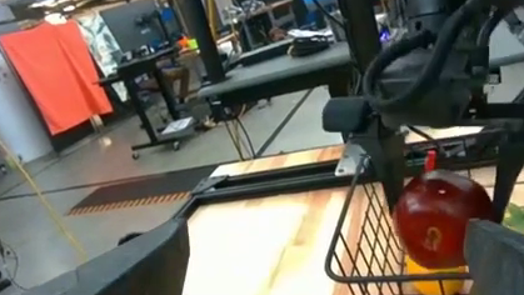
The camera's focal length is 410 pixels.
### Fingertips to the red tomato at 443,200, what's the distance (cm)?
roughly 21.5 cm

